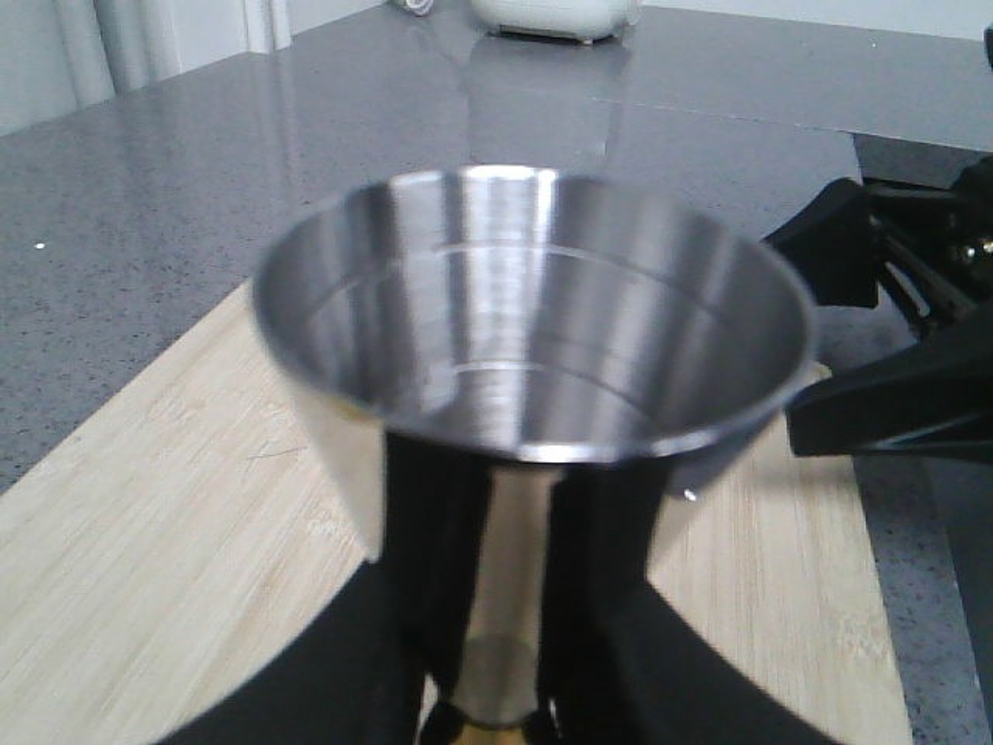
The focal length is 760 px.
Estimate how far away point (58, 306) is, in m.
0.382
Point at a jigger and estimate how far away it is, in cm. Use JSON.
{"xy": [522, 353], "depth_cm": 10.7}
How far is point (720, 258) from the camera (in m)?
0.091
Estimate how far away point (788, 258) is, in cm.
31.3
